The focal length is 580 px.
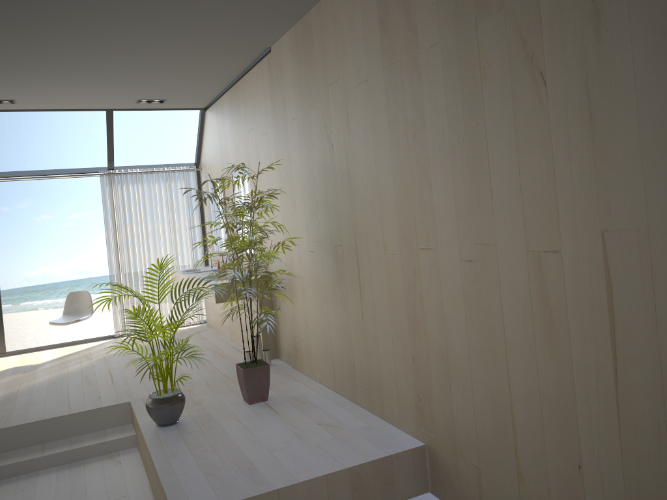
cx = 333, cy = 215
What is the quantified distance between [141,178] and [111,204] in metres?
0.49

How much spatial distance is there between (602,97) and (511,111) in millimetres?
440

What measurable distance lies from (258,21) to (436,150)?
6.63 feet

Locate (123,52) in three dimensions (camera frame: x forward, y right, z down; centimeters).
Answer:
(463, -169, -131)

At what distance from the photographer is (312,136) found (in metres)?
4.23

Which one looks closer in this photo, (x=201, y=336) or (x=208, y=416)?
(x=208, y=416)

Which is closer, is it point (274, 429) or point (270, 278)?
point (274, 429)

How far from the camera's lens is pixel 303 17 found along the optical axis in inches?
165

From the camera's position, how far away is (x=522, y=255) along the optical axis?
2.38 metres

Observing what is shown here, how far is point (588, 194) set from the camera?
6.72 ft

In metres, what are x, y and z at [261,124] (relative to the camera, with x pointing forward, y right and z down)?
(5.25, -0.66, -0.83)

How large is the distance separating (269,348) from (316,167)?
2027 mm

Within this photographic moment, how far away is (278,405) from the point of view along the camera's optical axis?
4052 millimetres

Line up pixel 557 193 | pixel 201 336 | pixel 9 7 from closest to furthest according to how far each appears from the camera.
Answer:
pixel 557 193 < pixel 9 7 < pixel 201 336

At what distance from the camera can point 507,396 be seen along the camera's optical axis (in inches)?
99.8

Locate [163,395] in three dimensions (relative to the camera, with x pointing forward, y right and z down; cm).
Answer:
(383, -113, 120)

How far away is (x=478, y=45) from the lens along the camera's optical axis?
2508 mm

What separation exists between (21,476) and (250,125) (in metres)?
3.38

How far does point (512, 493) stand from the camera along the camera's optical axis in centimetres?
256

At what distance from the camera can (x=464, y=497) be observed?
2889 mm

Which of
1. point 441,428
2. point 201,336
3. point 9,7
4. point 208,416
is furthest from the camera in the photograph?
point 201,336

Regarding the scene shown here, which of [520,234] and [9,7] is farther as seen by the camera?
[9,7]

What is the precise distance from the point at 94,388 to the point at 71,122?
1342 cm
